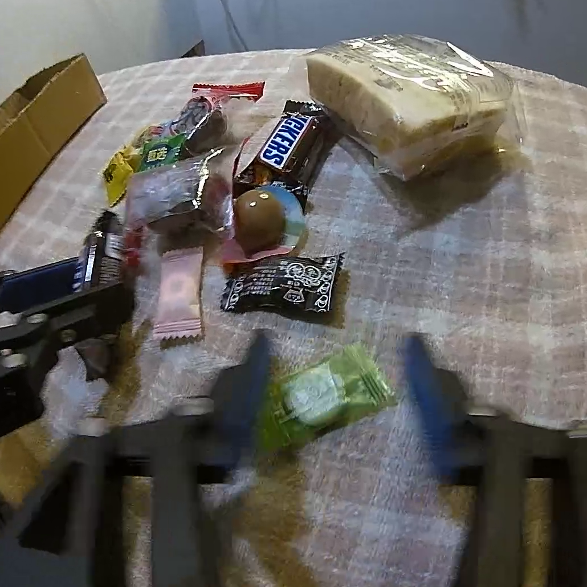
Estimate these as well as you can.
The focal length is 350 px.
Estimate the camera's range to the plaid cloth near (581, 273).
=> I'd estimate 5 inches.
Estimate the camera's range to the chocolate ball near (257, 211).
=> I'd estimate 6 inches.
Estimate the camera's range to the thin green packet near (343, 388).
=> I'd estimate 5 inches.
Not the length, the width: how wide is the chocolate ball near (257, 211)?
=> Just about 1 inch.
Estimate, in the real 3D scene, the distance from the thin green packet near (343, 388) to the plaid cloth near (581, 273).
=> Just about 5 inches.
